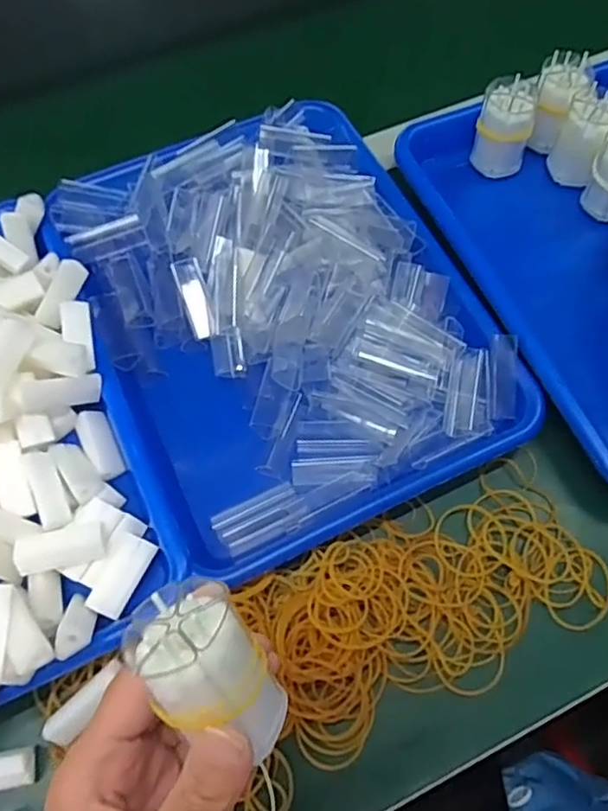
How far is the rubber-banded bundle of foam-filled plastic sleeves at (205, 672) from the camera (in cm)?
22.2
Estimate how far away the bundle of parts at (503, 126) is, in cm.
47.9
